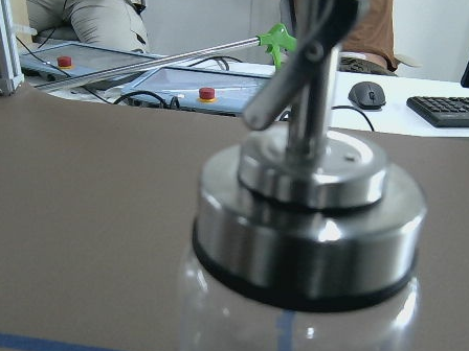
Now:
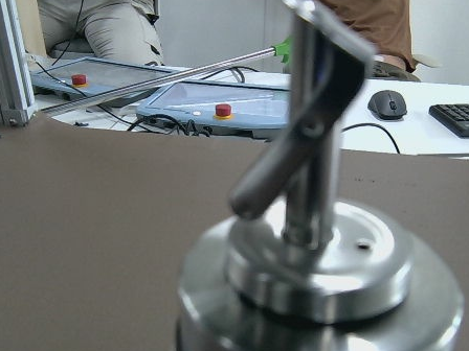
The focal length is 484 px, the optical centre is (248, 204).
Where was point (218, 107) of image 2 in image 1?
[202, 90]
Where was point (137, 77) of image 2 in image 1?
[122, 62]
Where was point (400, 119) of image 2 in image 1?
[378, 109]
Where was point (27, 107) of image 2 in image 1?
[14, 77]
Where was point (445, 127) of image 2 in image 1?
[421, 118]
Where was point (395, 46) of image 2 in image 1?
[377, 45]
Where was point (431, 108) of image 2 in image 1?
[409, 99]
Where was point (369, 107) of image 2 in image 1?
[349, 97]
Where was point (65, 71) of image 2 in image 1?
[50, 54]
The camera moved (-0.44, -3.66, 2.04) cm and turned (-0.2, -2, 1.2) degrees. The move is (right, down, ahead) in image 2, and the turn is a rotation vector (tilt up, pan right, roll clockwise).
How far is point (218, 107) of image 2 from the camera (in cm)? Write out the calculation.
Match in image 1: (202, 90)
Lens distortion: small
Without the rotation = (202, 90) rotated by (0.2, 2, -1.2) degrees = (217, 89)
Disparity in y = 89 − 107 = -18 px
Pixels from centre = 89 − 204 = -115 px
Depth = (focal length × move down − pixels from centre × move ahead) ÷ disparity = (484 × (-3.66) − (-115) × 2.04) ÷ (-18) = (-1771.44 − (-234.6)) ÷ (-18) = -1536.84 ÷ (-18) = 85.4 cm
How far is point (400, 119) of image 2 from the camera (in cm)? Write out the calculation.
Match in image 1: (378, 109)
Lens distortion: small
Without the rotation = (378, 109) rotated by (0.2, 2, -1.2) degrees = (394, 103)
Disparity in y = 103 − 119 = -16 px
Pixels from centre = 103 − 204 = -101 px
Depth = (focal length × move down − pixels from centre × move ahead) ÷ disparity = (484 × (-3.66) − (-101) × 2.04) ÷ (-16) = (-1771.44 − (-206.04)) ÷ (-16) = -1565.4 ÷ (-16) = 97.8 cm
